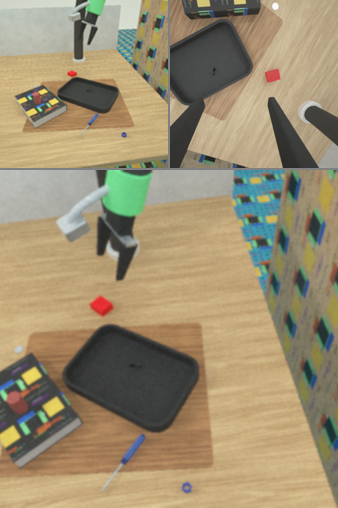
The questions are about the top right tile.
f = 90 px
### Depth of the block located at column 272, row 75 from the viewer?
a) 32.0 centimetres b) 16.7 centimetres
a

### Is the tray located at column 200, row 60 nearer to the camera than point column 294, row 112, or the other way round?
a) point column 294, row 112 b) the tray located at column 200, row 60
b

### Quick one: depth of point column 322, row 35?
a) 16.7 centimetres b) 34.5 centimetres c) 24.0 centimetres
b

### Estimate how far the tray located at column 200, row 60 lies from the coin located at column 275, row 6 in the physical scene.
a) 14.5 centimetres b) 7.1 centimetres c) 29.5 centimetres
c

### How far back from the lens is the coin located at column 275, row 6?
a) 29.7 centimetres b) 18.2 centimetres
a

### The bolt located at column 213, row 71 — depth?
a) 100.2 centimetres b) 43.8 centimetres c) 66.3 centimetres d) 29.0 centimetres
d

### is point column 239, row 146 closer than 85 centimetres to the camera
a) Yes b) No
a

### When you look at this picture and think about how far things are from the camera, which would you say is nearer, point column 240, row 83 or point column 325, row 138?
a) point column 240, row 83 b) point column 325, row 138
a

